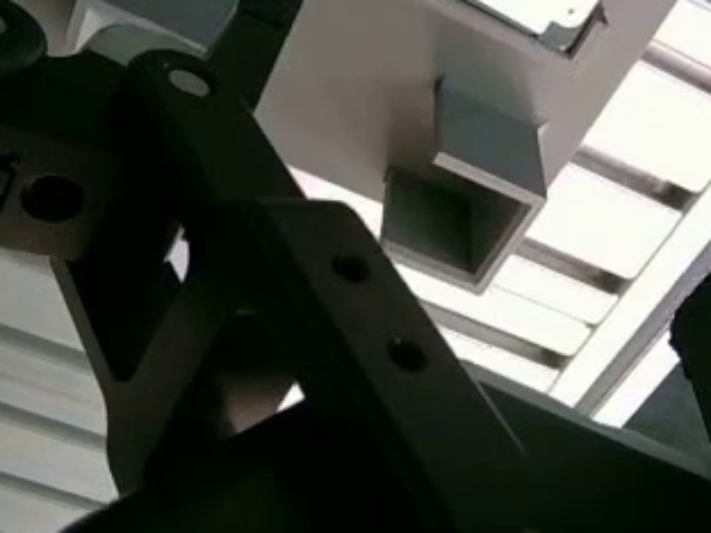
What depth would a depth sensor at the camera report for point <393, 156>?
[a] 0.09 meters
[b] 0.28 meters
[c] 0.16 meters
b
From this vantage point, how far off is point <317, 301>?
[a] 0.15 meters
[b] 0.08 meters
b
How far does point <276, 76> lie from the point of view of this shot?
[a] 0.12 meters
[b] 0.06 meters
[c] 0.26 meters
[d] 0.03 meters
c
